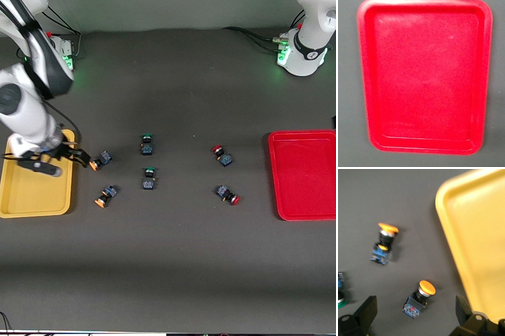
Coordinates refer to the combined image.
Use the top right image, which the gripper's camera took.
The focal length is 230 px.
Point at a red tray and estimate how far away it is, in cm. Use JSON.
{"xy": [426, 74], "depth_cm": 50.5}
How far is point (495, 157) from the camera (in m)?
0.561
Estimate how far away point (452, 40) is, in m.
0.478
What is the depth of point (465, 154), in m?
0.536
